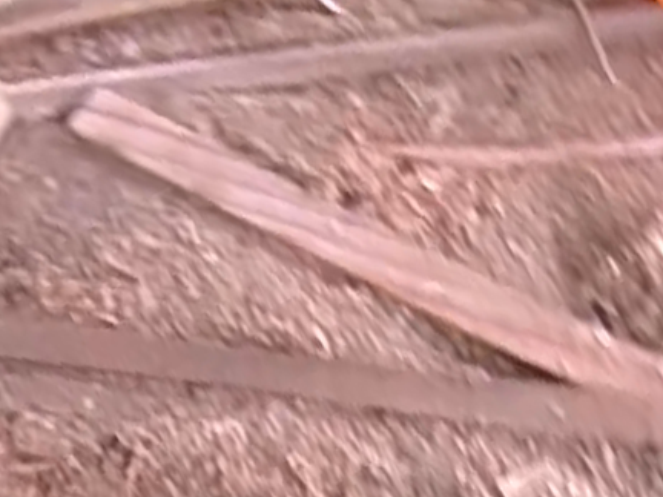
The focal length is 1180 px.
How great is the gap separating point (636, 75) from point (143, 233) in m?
0.340

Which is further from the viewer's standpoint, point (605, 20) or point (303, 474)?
point (605, 20)

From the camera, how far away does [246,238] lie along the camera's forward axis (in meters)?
0.726

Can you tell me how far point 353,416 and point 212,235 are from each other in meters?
0.151

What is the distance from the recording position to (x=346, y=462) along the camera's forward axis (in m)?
0.636

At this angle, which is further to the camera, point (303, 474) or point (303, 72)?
point (303, 72)

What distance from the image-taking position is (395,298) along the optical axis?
2.297 feet

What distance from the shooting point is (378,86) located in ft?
2.581

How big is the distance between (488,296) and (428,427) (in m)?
0.094

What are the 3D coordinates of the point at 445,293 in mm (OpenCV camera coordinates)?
(68, 27, 697)

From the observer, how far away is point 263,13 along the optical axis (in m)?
0.818

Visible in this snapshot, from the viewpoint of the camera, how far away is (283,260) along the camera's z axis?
0.719 meters

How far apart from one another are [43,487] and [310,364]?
0.160m

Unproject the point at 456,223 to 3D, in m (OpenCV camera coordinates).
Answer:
(0.079, -0.016, 0.746)

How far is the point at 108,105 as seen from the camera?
2.546 ft

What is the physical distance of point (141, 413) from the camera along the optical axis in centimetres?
65.3

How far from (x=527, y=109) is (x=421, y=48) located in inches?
3.25

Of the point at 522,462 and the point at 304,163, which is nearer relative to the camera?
the point at 522,462

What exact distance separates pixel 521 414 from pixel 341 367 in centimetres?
10.5

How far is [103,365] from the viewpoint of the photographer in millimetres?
676

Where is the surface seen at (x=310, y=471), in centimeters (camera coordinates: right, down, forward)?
(-1.1, 12.1, 63.5)
